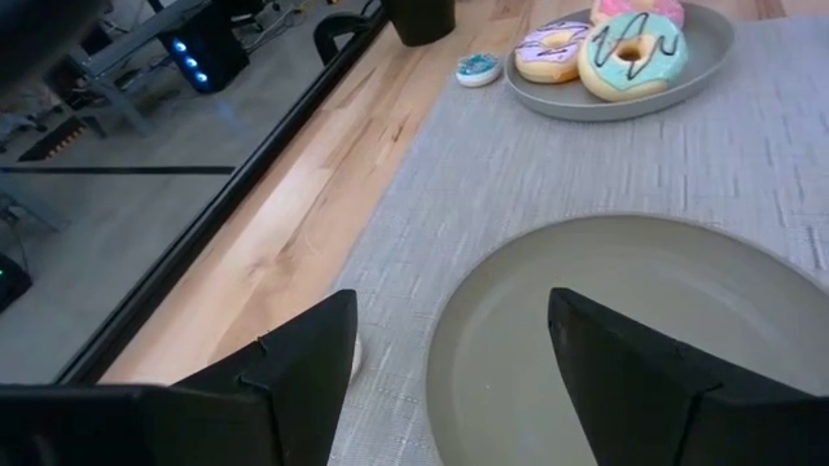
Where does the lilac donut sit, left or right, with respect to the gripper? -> Right.
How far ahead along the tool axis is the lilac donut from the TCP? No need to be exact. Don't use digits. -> Three hundred fifty-two millimetres.
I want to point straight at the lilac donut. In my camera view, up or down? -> Up.
